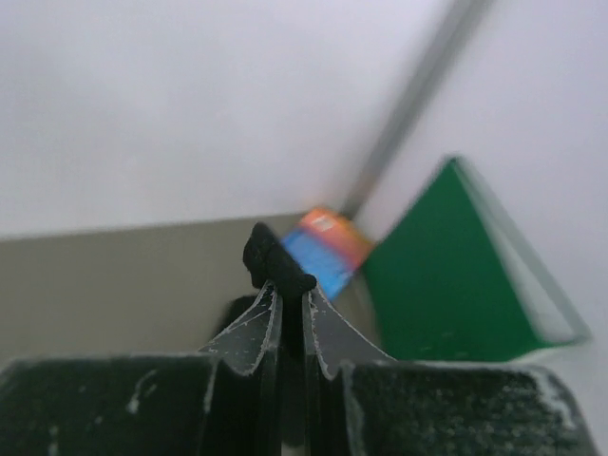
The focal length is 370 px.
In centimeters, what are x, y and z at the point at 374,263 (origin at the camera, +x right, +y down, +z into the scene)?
(13.5, 6.2, 70.9)

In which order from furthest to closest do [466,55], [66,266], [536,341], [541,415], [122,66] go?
[66,266] > [466,55] > [122,66] > [536,341] > [541,415]

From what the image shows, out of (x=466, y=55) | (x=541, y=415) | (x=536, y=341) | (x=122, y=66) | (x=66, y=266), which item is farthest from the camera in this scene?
(x=66, y=266)

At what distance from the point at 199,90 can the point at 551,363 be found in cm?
54.9

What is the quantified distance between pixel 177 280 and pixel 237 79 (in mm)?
351

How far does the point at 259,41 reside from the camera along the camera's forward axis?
463 millimetres

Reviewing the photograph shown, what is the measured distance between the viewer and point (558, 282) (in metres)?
0.408

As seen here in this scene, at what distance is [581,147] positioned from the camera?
37.5 centimetres

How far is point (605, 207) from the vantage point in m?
0.359

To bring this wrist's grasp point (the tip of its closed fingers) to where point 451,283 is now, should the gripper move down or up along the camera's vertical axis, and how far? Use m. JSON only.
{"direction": "down", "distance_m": 0.052}

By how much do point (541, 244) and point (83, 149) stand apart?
60.4cm

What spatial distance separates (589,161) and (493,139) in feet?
0.407

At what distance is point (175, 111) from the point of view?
51.2cm

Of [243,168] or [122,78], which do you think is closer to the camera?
[122,78]

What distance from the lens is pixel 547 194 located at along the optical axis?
413 millimetres

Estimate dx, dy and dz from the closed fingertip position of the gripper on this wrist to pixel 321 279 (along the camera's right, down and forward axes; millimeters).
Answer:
(36, 70, 542)

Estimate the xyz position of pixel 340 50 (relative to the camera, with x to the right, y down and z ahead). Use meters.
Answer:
(0.050, -0.248, 0.508)

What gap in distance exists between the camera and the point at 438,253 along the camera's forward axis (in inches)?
21.30

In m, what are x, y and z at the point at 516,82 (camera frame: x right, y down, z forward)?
(0.253, -0.177, 0.438)

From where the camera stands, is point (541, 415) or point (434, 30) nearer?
point (541, 415)

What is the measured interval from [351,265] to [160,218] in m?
0.371

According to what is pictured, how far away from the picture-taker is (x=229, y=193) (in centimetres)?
69.1

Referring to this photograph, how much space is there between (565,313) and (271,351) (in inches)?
17.47

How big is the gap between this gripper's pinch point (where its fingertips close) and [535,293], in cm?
39.0

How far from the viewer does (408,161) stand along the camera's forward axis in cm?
64.6

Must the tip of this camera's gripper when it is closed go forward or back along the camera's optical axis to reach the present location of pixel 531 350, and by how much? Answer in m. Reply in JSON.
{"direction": "forward", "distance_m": 0.238}

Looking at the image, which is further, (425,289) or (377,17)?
(425,289)
